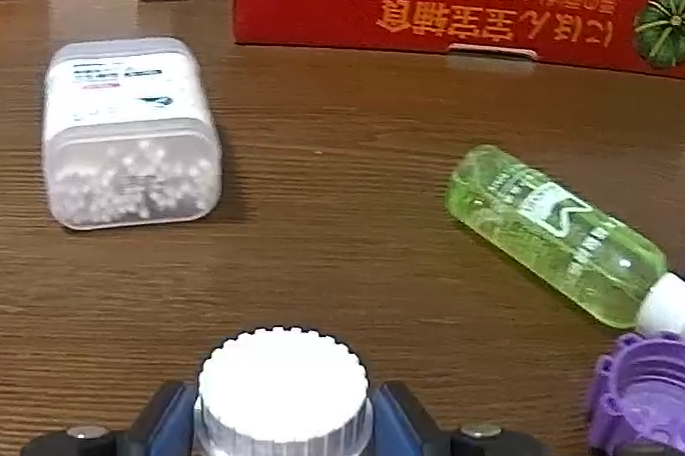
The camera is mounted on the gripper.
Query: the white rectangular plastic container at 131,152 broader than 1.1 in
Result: Yes
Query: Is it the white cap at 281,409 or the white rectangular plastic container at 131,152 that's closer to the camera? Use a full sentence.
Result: Of the white cap at 281,409 and the white rectangular plastic container at 131,152, the lower depth value goes to the white cap.
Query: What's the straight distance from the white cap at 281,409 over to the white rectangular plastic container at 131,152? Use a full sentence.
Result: Going straight from the white cap at 281,409 to the white rectangular plastic container at 131,152 covers 5.5 in.
